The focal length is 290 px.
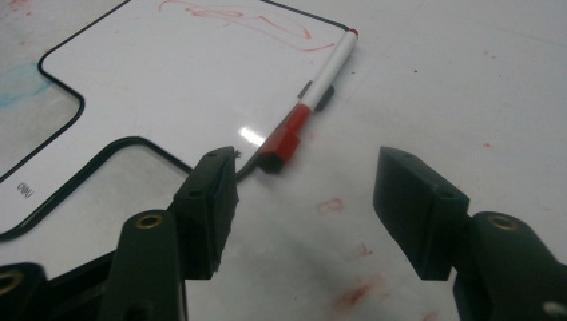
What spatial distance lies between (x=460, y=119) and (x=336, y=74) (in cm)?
8.3

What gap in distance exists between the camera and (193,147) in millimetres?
175

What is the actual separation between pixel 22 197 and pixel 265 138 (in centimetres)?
14.3

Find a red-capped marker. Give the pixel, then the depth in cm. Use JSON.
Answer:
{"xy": [314, 98], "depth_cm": 18.2}

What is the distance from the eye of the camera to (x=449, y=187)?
0.248 feet

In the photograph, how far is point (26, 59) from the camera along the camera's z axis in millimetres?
236

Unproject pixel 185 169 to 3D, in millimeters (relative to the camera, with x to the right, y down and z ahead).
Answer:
(-57, 5, 169)

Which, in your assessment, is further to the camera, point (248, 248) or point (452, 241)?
point (248, 248)

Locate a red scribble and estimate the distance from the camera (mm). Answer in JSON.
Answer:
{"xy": [234, 18], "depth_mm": 240}

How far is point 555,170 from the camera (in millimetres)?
158

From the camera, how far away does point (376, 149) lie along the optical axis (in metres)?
0.172

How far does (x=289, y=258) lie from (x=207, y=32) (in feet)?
0.611

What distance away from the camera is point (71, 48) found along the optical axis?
0.233 metres

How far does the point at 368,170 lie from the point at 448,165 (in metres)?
0.045

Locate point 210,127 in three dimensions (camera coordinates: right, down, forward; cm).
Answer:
(-4.5, -2.0, 18.2)

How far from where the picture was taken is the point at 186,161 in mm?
171

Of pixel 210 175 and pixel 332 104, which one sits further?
pixel 332 104

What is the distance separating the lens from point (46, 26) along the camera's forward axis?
0.258 meters

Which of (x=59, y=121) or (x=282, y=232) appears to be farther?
(x=59, y=121)
